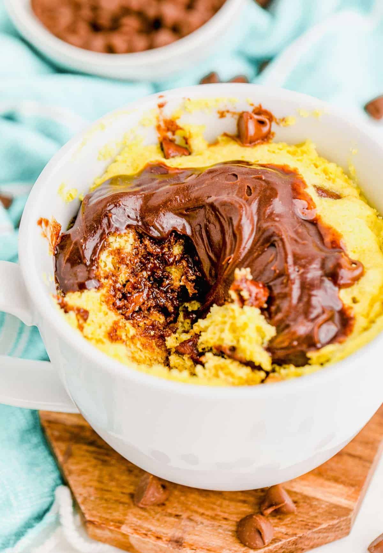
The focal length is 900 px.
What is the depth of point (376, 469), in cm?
27.9
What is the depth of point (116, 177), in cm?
26.6
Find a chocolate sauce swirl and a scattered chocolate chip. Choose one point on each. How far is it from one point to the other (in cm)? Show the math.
Chocolate sauce swirl: at (228, 243), depth: about 24.2 cm
Scattered chocolate chip: at (255, 531), depth: about 25.3 cm
Offset in the image plane: about 8.1 cm
Depth offset = 25.3 - 24.2 = 1.1 cm
Straight-line distance = sqrt(offset in the image plane^2 + depth offset^2) = sqrt(8.1^2 + 1.1^2) = 8.2 cm
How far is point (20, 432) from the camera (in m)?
0.29
